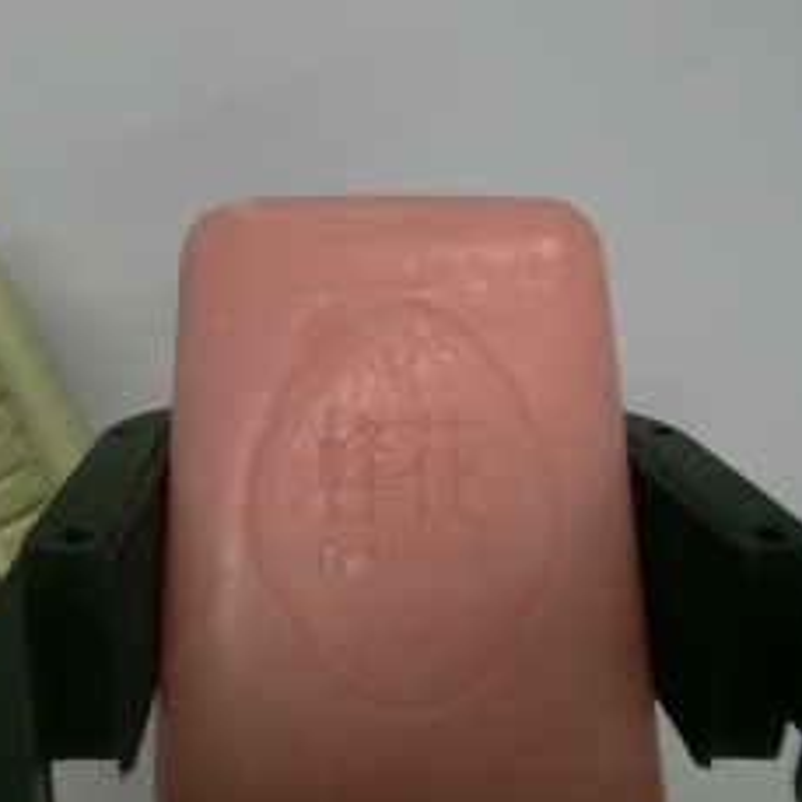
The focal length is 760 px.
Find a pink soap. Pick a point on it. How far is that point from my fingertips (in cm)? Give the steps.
Where the fingertips would meet: at (369, 471), depth ≈ 11.4 cm
Pink soap: at (404, 670), depth ≈ 6.8 cm
Ahead = object depth - fingertip depth = 6.8 - 11.4 = -4.6 cm
Right of the fingertips ≈ -0.1 cm
Down from the fingertips ≈ 1.5 cm
Straight-line distance = √(ahead² + right² + down²) = √((-4.6)² + (-0.1)² + 1.5²) = 4.8 cm
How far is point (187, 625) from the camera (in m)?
0.073
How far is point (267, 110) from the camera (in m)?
0.216
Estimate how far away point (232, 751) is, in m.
0.069
